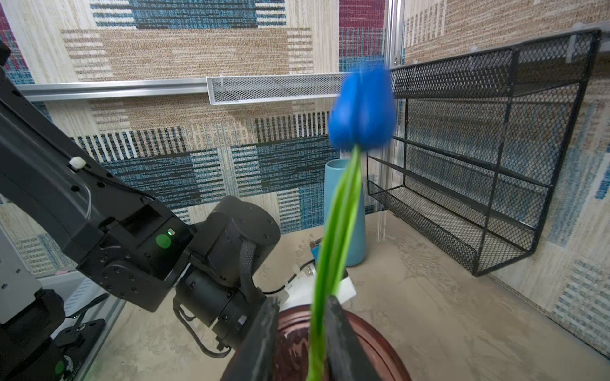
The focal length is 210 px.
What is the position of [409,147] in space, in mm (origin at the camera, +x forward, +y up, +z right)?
(609, 108, 306)

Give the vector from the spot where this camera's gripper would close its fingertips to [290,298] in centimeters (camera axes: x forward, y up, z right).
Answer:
(16.0, -7.3, -1.2)

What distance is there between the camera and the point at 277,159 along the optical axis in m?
0.63

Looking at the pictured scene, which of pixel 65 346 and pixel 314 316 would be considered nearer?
pixel 314 316

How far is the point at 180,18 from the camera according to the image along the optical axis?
46.7 cm

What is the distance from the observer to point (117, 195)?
208 millimetres

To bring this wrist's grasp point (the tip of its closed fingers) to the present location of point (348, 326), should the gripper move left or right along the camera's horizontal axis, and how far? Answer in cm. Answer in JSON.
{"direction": "right", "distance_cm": 1.7}

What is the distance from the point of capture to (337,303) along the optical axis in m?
0.09

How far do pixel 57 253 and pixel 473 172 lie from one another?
1.01 meters

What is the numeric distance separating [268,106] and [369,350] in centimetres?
55.2

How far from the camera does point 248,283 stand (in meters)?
0.21

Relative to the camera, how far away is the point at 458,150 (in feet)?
1.58

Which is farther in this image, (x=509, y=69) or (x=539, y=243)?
(x=539, y=243)

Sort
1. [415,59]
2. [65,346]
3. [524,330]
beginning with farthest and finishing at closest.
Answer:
[415,59] → [65,346] → [524,330]

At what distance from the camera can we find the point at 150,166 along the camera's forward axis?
548mm

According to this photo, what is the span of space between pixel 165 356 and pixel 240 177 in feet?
1.29

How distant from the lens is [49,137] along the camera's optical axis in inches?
7.47

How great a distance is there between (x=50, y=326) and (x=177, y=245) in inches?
10.01

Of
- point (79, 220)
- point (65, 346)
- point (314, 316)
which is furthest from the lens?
point (65, 346)

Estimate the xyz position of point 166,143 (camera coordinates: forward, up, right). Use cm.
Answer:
(53.9, 10.3, -34.1)

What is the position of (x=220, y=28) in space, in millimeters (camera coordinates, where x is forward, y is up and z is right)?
(493, 342, -185)

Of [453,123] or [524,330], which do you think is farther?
[453,123]

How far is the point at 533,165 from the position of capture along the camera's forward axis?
35.9cm

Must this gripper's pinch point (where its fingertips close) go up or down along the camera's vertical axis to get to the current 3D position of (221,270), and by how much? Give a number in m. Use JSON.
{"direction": "down", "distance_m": 0.021}

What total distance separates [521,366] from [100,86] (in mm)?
848

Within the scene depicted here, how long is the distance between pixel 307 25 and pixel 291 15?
0.143 feet

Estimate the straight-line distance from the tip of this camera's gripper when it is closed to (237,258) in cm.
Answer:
11.8
